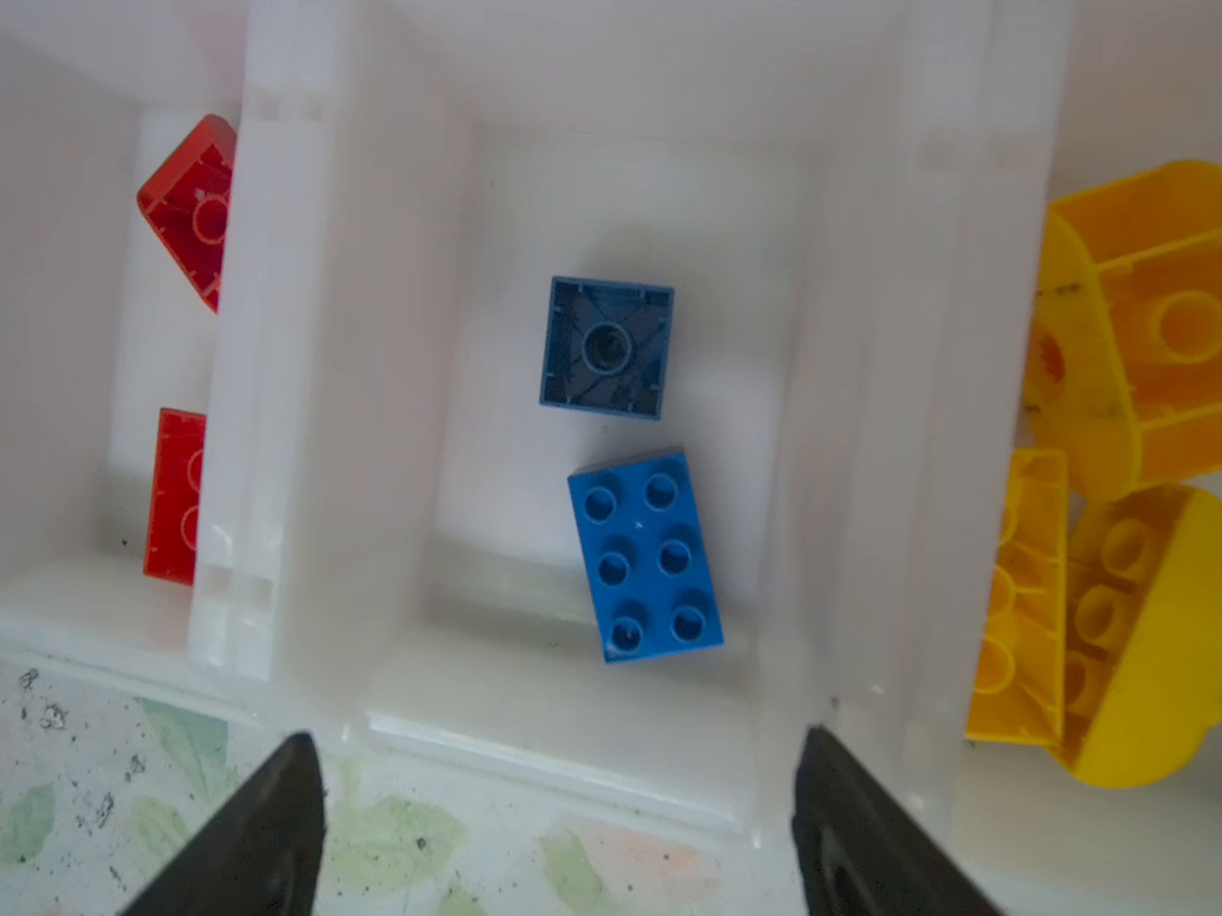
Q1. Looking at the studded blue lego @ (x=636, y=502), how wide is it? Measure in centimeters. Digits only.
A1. 3.1

